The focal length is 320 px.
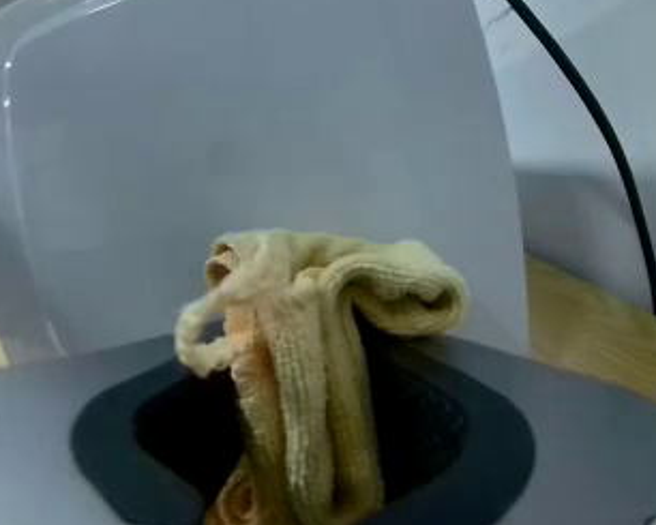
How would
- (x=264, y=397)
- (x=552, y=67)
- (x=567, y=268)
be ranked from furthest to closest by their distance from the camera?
(x=567, y=268) → (x=552, y=67) → (x=264, y=397)

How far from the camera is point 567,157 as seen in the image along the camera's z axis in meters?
0.235

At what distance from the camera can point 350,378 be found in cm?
9.1

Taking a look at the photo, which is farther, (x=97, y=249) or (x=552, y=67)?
(x=552, y=67)

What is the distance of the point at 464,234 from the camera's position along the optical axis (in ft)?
0.419

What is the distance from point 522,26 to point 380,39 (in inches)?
9.34

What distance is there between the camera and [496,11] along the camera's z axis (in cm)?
25.0

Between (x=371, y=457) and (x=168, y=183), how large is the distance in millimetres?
122

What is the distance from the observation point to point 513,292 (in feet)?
0.441

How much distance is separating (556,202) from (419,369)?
0.915 ft

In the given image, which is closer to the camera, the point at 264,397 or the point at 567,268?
the point at 264,397

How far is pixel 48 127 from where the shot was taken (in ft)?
0.375

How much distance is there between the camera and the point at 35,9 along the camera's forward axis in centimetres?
9.8

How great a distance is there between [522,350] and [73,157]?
231 millimetres

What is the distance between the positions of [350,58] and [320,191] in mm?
55

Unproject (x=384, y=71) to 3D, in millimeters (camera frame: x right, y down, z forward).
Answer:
(23, -73, 110)

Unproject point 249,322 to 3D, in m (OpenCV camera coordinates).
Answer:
(-0.020, 0.016, 0.085)

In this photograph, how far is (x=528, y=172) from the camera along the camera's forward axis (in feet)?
0.985

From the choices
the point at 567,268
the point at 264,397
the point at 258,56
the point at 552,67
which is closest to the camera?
the point at 264,397

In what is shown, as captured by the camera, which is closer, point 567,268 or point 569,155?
point 569,155

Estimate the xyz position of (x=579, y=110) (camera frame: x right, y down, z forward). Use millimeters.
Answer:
(203, -106, 200)

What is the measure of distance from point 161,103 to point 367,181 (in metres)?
0.092

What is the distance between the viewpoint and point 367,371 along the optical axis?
0.308 feet
